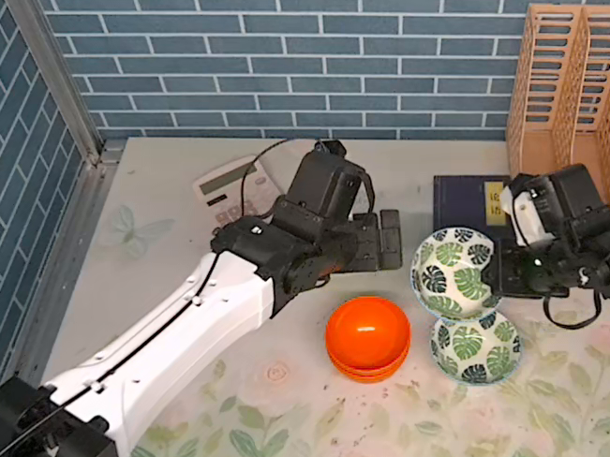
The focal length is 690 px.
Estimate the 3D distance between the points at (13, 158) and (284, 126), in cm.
43.3
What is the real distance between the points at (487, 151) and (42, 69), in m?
0.754
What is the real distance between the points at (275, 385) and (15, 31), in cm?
66.0
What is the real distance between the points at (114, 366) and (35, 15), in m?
0.772
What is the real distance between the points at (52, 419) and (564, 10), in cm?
89.7
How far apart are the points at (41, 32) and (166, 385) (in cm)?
78.7
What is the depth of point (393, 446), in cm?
89.4
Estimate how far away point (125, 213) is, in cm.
113.8
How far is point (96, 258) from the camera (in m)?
1.089
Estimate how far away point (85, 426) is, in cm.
43.9
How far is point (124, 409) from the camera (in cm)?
45.4
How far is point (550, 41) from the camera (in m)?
1.098
